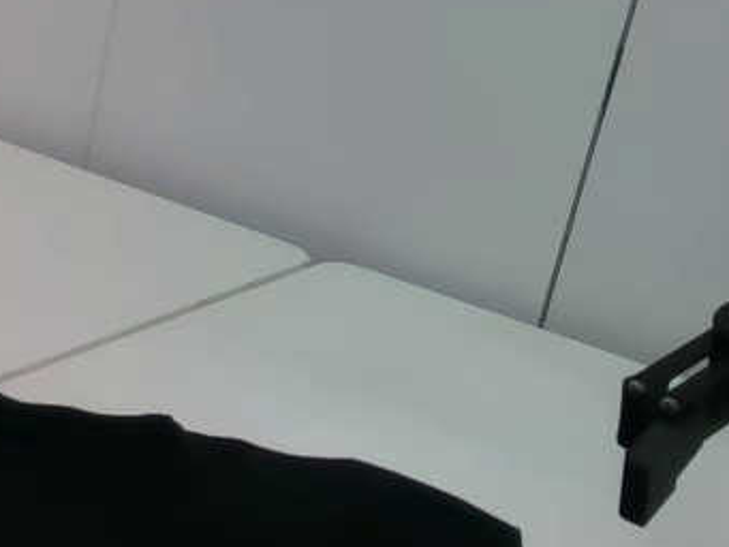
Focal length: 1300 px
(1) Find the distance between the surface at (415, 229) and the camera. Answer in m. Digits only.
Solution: 0.918
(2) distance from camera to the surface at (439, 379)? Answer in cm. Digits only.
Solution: 74.5
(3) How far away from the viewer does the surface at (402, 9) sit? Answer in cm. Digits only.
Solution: 88.8
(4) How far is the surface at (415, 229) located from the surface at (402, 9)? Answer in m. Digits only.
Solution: 0.153
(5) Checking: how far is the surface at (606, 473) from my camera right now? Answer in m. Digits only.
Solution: 0.670
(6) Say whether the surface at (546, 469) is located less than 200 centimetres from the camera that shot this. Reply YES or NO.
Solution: YES
